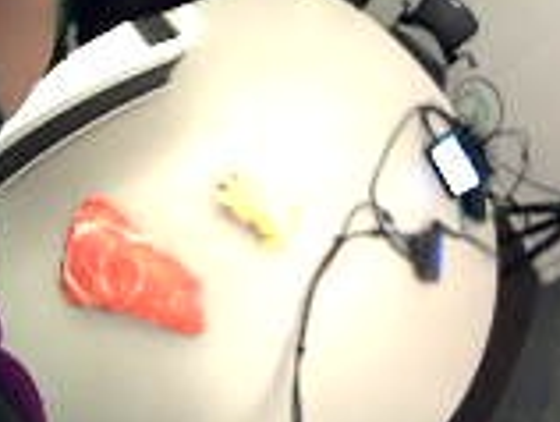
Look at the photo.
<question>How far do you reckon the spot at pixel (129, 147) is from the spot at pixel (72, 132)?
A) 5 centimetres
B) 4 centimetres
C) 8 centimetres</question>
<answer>C) 8 centimetres</answer>
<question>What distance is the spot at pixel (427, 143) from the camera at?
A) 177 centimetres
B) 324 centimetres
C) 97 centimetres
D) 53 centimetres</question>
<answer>D) 53 centimetres</answer>
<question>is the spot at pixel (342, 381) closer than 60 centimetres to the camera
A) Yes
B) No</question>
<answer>A) Yes</answer>
